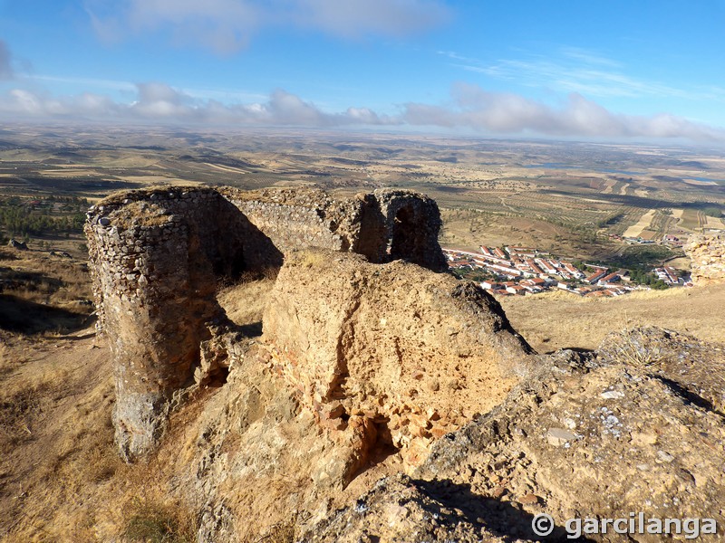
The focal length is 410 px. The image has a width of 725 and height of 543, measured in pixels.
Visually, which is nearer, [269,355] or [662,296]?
[269,355]

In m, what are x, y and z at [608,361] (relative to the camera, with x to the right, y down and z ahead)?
(2.73, 1.00, 4.51)

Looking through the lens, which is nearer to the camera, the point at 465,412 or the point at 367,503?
the point at 367,503

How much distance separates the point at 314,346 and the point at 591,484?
3.91 meters

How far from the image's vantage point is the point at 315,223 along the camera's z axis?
12.2 meters

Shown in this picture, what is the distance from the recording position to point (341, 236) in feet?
38.0

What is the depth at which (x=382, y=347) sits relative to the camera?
18.8ft

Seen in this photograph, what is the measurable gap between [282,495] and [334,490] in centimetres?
94

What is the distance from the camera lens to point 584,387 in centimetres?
397

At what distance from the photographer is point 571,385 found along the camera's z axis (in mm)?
4035

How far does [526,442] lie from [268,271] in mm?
11895

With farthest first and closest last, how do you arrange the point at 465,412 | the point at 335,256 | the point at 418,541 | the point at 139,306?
1. the point at 139,306
2. the point at 335,256
3. the point at 465,412
4. the point at 418,541

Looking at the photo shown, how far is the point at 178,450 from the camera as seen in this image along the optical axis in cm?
817

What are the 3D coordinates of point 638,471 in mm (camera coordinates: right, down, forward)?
(2113, 1530, 3115)

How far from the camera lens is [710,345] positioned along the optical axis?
5.11 m

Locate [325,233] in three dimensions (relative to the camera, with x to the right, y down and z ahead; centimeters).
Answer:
(-108, -110, 1192)

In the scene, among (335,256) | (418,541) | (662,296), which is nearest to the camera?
(418,541)

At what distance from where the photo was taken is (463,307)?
5258mm

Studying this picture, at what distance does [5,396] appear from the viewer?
1112 cm

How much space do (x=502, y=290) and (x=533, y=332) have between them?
13.8m

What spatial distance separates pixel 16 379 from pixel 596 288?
109ft

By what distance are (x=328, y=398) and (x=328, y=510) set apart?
1.47 metres
